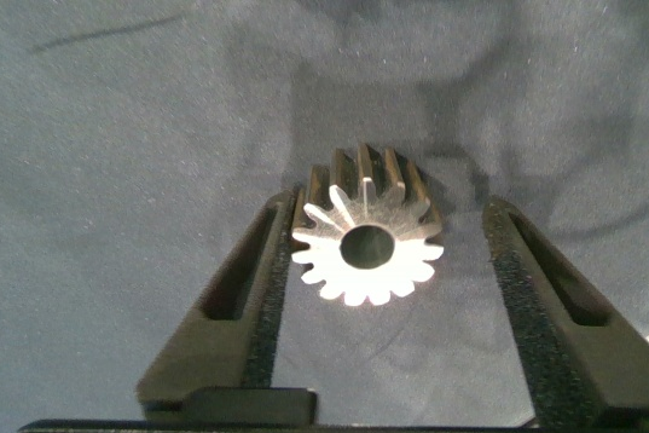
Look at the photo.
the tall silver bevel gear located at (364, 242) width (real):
4.3 centimetres
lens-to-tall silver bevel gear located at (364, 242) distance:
11.4 centimetres
